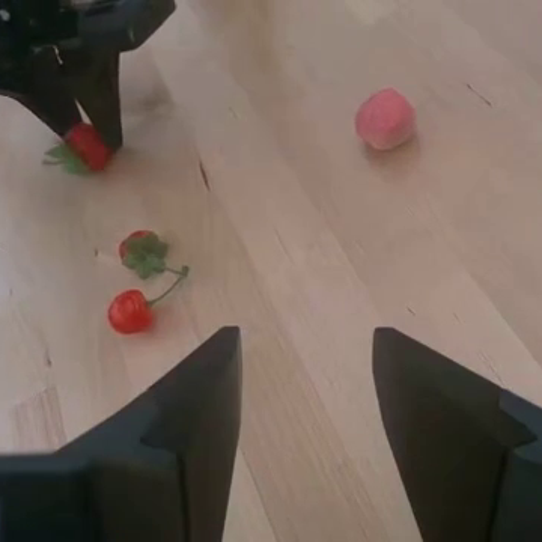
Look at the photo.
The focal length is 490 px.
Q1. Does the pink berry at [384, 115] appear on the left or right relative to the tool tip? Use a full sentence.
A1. To line up with the pink berry at [384, 115], the gripper must shift right.

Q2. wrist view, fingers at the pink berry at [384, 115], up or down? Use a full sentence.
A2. To face the pink berry at [384, 115] head-on, the arm should shift in its camera frame up.

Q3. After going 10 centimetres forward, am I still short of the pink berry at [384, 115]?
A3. Yes.

